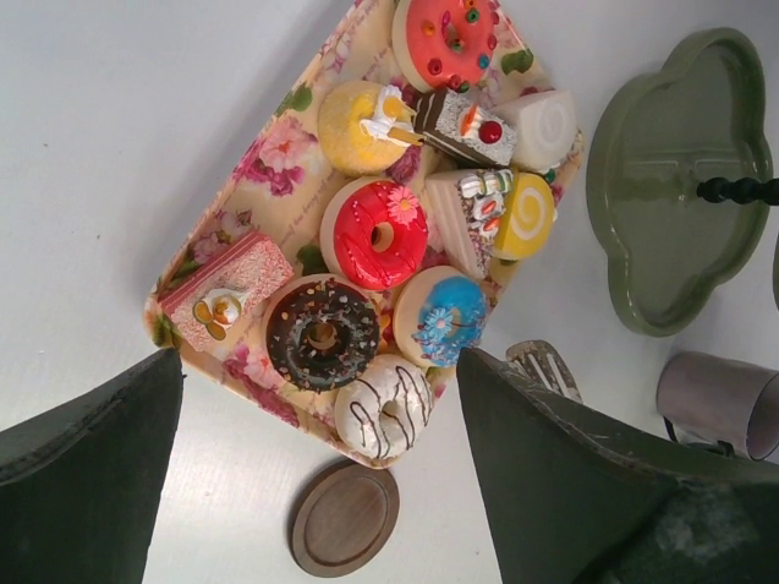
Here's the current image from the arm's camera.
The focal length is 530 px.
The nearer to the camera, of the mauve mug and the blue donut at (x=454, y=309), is the blue donut.
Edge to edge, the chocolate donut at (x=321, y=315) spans 6.5 cm.
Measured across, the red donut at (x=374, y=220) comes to 6.7 cm.
